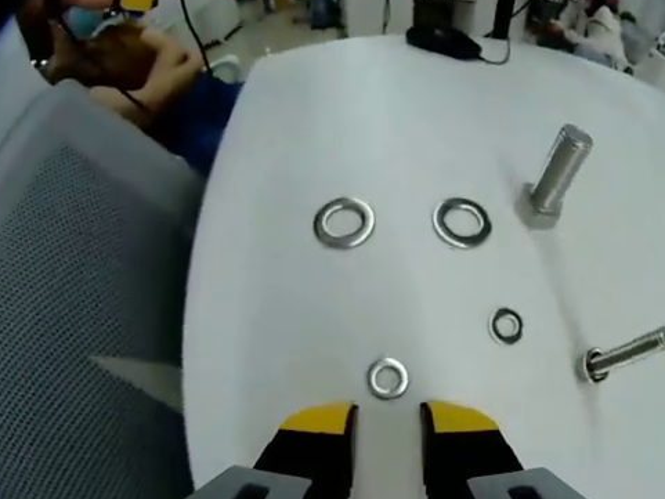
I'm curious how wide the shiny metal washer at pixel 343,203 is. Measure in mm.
36

